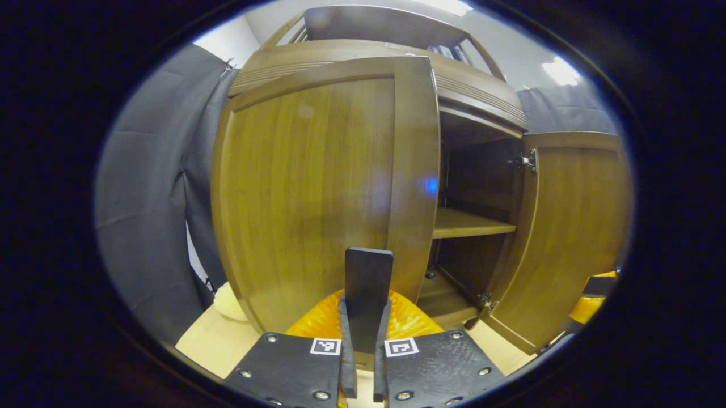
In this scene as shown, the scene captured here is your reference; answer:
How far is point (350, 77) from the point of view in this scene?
0.470 feet

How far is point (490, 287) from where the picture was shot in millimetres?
304

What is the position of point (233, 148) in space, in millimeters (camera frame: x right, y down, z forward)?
(-166, -88, 179)

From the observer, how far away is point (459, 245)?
48.9cm

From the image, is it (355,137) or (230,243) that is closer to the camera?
(355,137)

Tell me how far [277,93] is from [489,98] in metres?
0.309

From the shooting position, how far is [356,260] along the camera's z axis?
0.359 feet

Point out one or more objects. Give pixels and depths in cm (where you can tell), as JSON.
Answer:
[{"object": "shelf", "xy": [471, 224], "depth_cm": 28.1}, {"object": "dark cloth wall", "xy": [147, 186]}, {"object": "cabinet", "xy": [482, 102], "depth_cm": 18.6}]

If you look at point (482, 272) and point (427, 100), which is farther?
point (482, 272)

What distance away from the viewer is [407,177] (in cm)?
14.1

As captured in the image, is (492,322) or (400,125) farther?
(492,322)

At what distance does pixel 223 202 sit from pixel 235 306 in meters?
0.394

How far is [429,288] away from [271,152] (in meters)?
0.550

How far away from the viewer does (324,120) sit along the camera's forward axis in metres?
0.152

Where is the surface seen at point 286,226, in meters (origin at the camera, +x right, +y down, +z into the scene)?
(-0.081, 0.023, 0.182)

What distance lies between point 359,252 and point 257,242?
6.12 inches

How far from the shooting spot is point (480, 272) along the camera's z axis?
359 millimetres

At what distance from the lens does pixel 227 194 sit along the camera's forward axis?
7.54 inches
